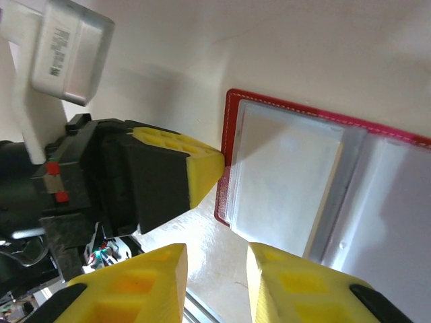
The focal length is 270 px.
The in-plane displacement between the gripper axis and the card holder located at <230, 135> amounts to eight millimetres to the right and nine millimetres up.
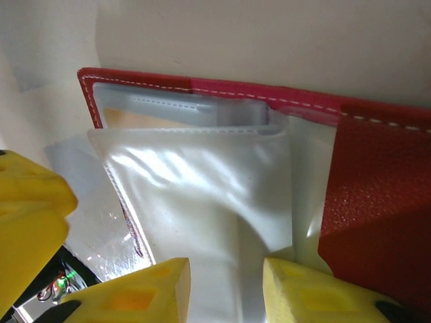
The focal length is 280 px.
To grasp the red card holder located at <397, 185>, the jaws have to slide right.
